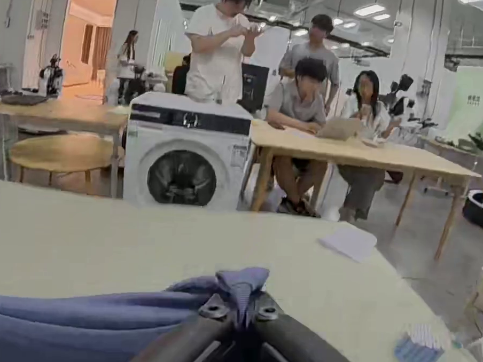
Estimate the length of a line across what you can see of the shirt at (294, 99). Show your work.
Physical size ≈ 43.4 cm
Edges: (272, 91), (324, 110)
Apparent size = √((324 − 272)² + (110 − 91)²) = 55 px
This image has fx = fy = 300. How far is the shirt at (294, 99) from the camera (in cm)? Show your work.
Depth = focal length × physical size / apparent size = 300 × 43.4 / 55 = 236.7 cm
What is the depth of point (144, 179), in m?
1.441
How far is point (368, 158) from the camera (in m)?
1.563
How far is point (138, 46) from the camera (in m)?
5.638
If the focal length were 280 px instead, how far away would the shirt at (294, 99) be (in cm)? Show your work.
Depth = focal length × physical size / apparent size = 280 × 43.4 / 55 = 220.9 cm
